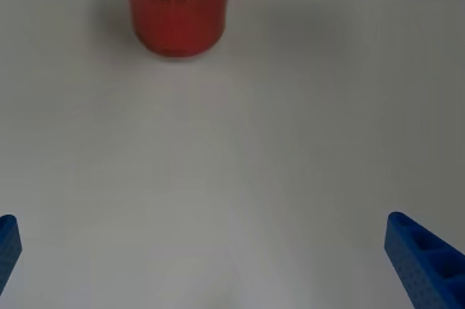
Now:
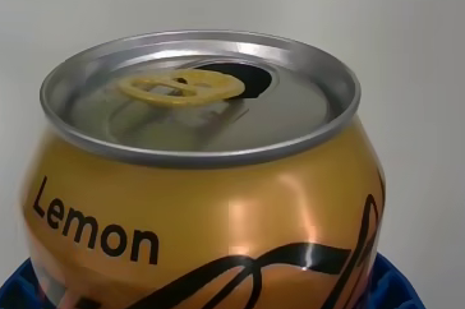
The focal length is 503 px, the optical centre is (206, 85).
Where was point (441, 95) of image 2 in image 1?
[341, 26]
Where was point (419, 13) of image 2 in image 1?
out of view
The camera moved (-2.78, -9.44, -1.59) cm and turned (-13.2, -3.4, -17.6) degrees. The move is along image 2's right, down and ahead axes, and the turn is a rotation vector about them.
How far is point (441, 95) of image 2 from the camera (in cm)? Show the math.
Same point in image 1: (341, 26)
Lens distortion: small
With the camera's turn undone = (341, 26) rotated by (13.2, 3.4, 17.6) degrees = (411, -45)
Parallax in y = -45 - 95 = -140 px
Pixels from centre = -45 - 85 = -130 px
Depth = (focal length * move down - pixels from centre * move ahead) / parallax = (503 * (-9.44) - (-130) * (-1.59)) / (-140) = (-4748.32 - 206.7) / (-140) = -4955.02 / (-140) = 35.4 cm
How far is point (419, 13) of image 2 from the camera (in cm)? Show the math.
Same point in image 1: out of view, so can't triangulate
Estimated depth ~ 37.0 cm
